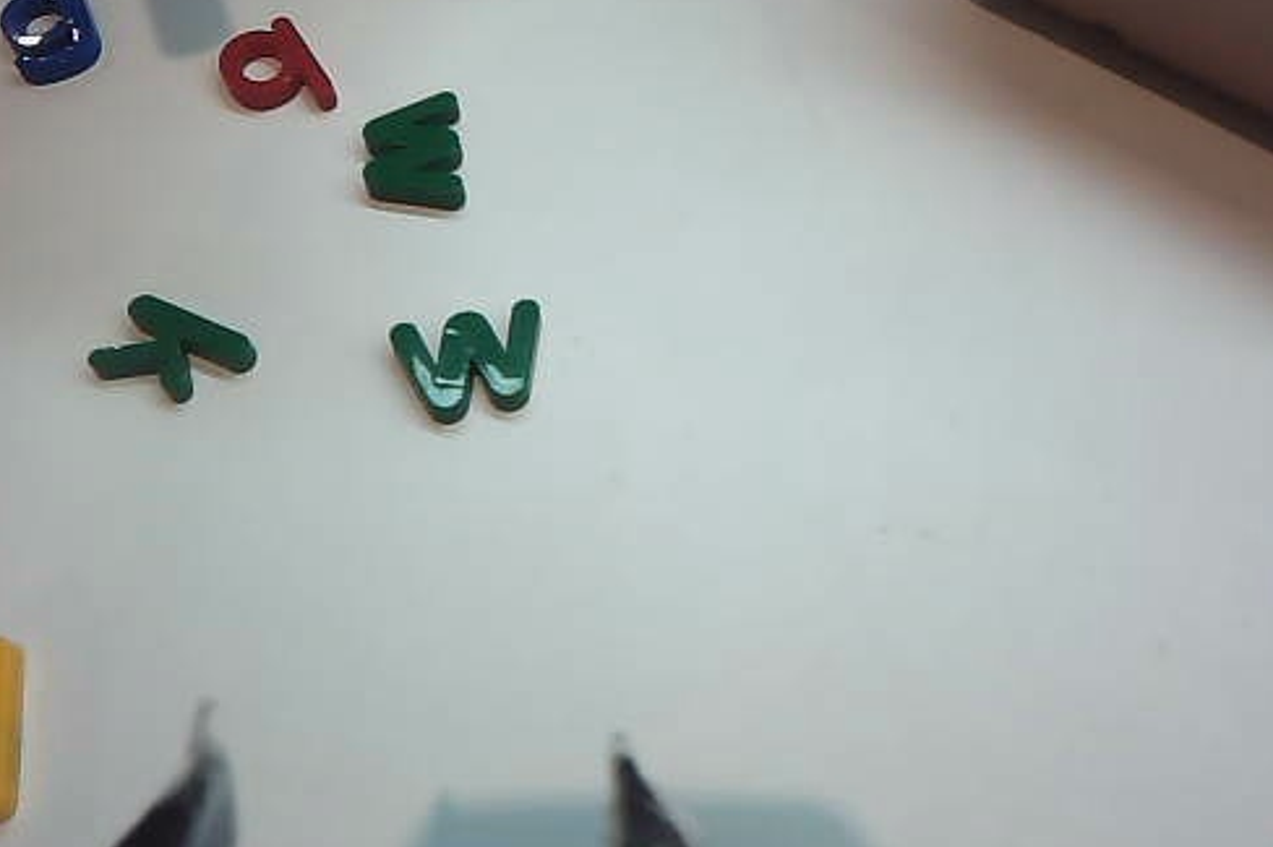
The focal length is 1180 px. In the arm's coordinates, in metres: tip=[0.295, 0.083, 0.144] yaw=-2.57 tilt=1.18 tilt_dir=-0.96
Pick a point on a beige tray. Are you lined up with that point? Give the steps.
Beige tray: at (1237, 16)
Going straight down, the gripper lands: below the image
Offset right in the image ≈ 0.145 m
Offset up in the image ≈ 0.167 m
Image right, in the arm's axes = (cos(yaw), sin(yaw)) = (cos(-2.57), sin(-2.57)) = (-0.841, -0.541)
Image up, in the arm's axes = (-sin(yaw), cos(yaw)) = (0.541, -0.841)
Move = offset right · image right + offset up · image up = 0.145 · (-0.841, -0.541) + 0.167 · (0.541, -0.841) = (-0.032, -0.219) m
New position = tip + move = (0.295, 0.083) + (-0.032, -0.219) = (0.263, -0.136) m
Length of the move = √((-0.032)² + (-0.219)²) = 0.221 m
Lined up (within 0.02 m)? 0.221 ≥ 0.02, so no
